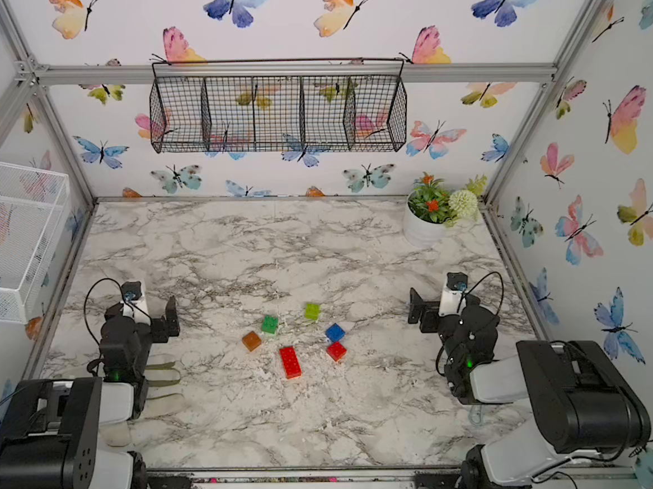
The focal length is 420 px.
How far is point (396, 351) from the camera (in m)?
0.94
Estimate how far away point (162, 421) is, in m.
0.85
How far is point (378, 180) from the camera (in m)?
1.24
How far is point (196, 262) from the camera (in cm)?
109.5
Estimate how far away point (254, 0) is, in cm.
85.8
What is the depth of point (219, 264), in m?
1.08
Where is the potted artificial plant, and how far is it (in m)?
(430, 209), 1.004 m
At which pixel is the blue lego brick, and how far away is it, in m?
(333, 332), 0.952 m
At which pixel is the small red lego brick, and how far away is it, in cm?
(336, 350), 92.2 cm
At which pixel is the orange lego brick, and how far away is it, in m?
(250, 341), 0.937 m
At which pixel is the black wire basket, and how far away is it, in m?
(328, 102), 1.004 m
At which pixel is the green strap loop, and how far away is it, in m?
(160, 366), 0.910 m
